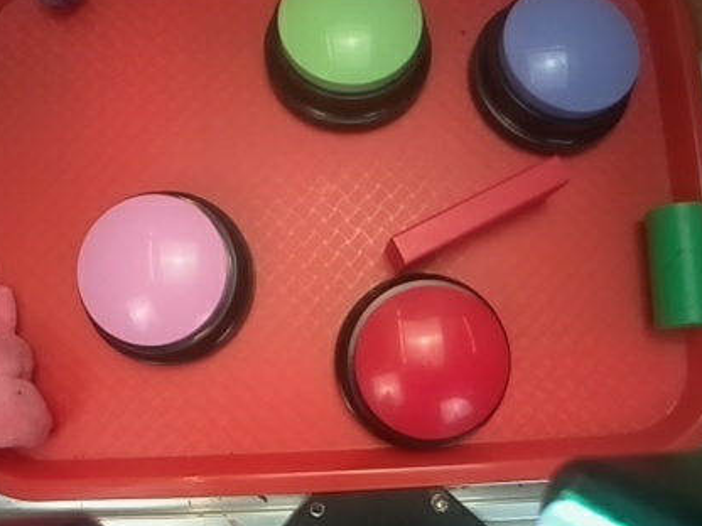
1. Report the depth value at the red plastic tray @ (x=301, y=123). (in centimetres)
That's 29.5 cm.
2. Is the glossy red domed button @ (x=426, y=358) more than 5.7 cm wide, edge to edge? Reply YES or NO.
YES
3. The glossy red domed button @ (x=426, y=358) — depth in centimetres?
Roughly 25.4 cm.
